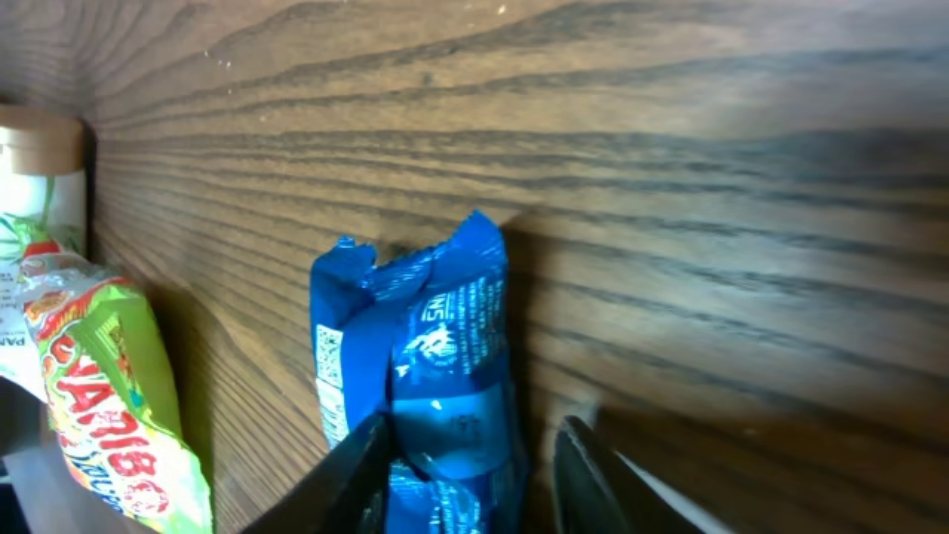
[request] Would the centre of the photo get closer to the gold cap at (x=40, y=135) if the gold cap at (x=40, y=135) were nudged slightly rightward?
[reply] yes
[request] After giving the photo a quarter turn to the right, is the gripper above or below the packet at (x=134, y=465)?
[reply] below
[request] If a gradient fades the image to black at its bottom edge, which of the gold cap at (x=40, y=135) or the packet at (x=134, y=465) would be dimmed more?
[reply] the packet
